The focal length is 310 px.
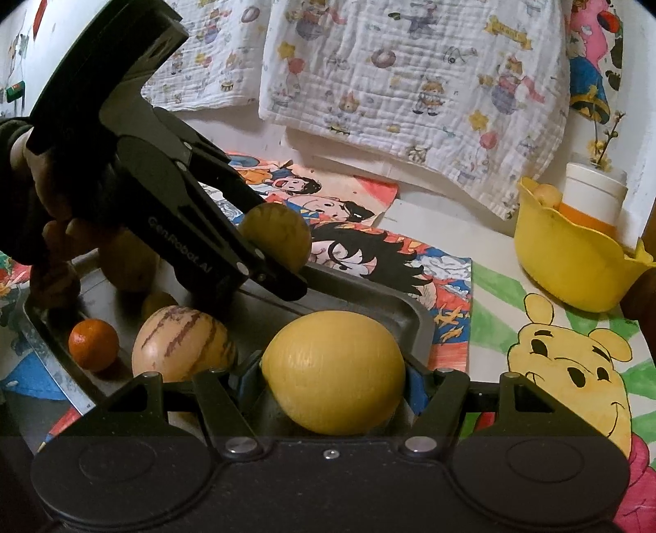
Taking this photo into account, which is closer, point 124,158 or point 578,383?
point 124,158

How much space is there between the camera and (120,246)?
184mm

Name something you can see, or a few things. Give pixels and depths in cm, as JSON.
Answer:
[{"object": "striped melon", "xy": [183, 349], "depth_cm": 11.9}, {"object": "metal tray", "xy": [361, 301], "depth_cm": 23.9}, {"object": "yellow lemon", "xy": [333, 371], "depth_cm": 10.2}]

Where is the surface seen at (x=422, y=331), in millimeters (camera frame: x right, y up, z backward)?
(61, -33, -201)

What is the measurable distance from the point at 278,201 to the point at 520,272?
323mm

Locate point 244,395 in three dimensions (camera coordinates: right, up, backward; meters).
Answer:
(-0.031, -0.040, -0.102)

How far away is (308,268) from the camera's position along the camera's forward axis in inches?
10.03

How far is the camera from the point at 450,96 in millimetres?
346

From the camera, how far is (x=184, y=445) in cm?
5.1

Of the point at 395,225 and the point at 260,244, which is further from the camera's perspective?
the point at 395,225

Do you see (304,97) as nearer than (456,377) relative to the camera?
No

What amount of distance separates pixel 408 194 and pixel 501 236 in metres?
0.163

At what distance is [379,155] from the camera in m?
0.443

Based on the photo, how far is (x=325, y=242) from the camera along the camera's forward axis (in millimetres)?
315

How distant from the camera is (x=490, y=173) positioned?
37.0cm

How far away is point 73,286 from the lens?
0.171 m

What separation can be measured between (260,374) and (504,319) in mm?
227

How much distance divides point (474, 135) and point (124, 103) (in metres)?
0.406
